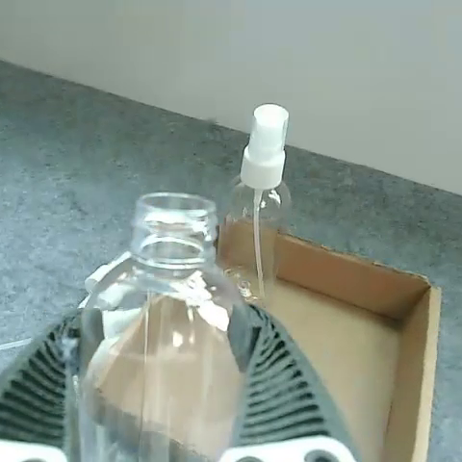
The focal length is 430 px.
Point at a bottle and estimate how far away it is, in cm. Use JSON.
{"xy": [260, 202], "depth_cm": 24.4}
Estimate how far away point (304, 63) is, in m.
0.402
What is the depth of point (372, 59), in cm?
37.1
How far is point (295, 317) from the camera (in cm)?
29.6
